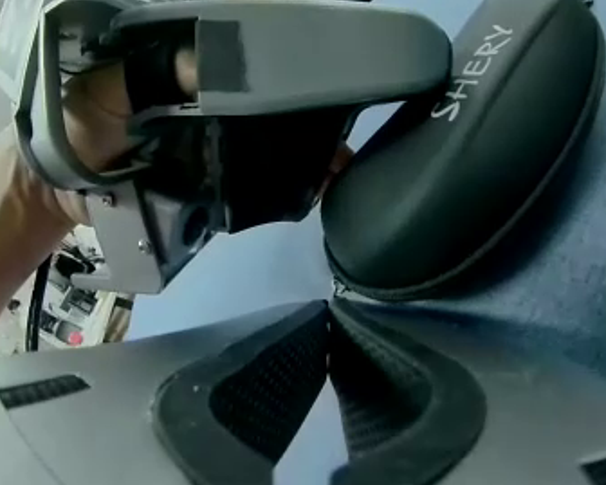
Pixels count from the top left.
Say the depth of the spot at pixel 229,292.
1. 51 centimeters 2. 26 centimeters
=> 2
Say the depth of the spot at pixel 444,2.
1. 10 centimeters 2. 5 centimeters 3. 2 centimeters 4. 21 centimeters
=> 4
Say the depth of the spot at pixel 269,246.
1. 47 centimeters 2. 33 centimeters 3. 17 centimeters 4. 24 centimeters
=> 4
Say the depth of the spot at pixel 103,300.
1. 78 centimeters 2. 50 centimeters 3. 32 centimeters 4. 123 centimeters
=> 4
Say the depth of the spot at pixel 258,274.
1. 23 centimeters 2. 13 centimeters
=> 1
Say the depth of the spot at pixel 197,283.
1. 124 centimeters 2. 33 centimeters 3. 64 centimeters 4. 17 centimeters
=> 2
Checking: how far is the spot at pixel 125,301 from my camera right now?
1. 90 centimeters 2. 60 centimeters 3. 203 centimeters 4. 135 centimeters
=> 4
